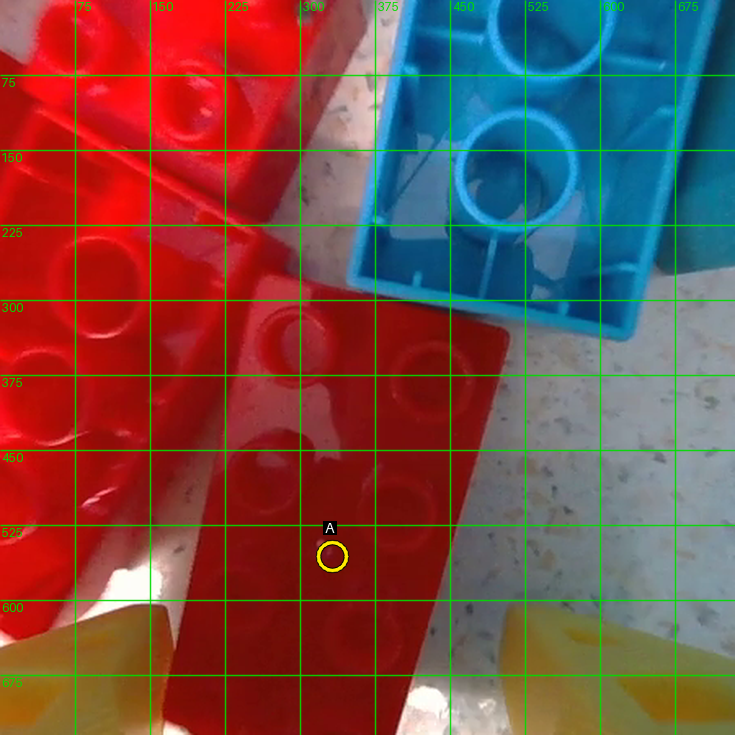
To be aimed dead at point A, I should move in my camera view up.
